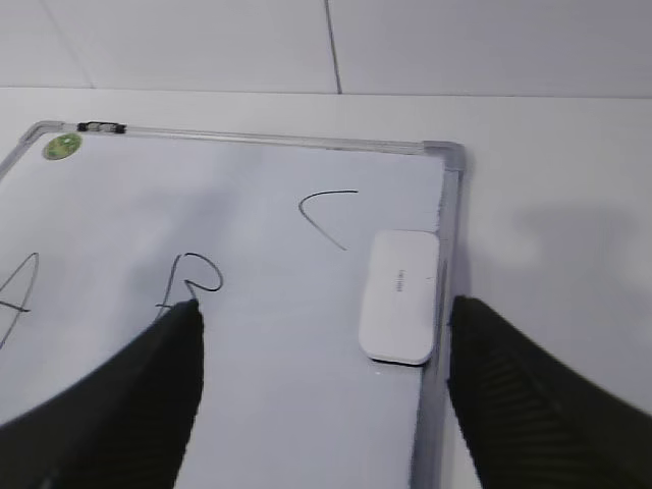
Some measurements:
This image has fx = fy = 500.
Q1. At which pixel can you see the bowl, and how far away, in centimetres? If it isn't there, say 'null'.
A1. null

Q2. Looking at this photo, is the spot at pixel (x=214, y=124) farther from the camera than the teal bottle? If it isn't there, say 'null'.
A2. null

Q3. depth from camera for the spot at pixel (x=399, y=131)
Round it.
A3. 63 cm

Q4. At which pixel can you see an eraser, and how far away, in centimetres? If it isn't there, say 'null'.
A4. (x=400, y=294), 43 cm

